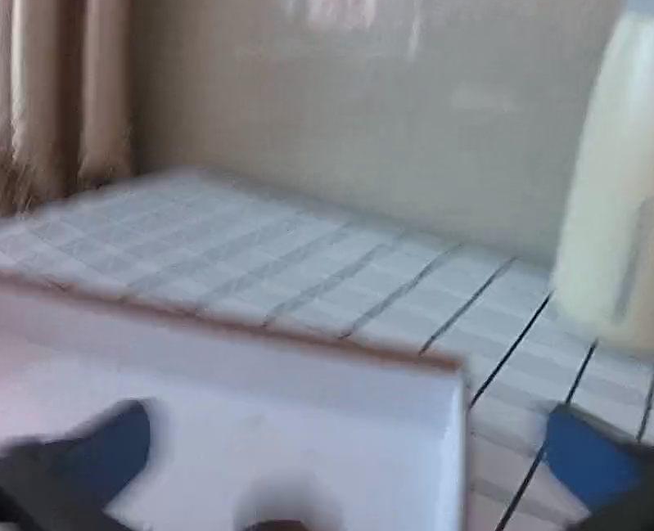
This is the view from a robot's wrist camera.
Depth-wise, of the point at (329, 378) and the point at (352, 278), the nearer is the point at (329, 378).
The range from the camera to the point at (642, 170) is 336 millimeters.
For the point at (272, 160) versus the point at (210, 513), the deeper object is the point at (272, 160).
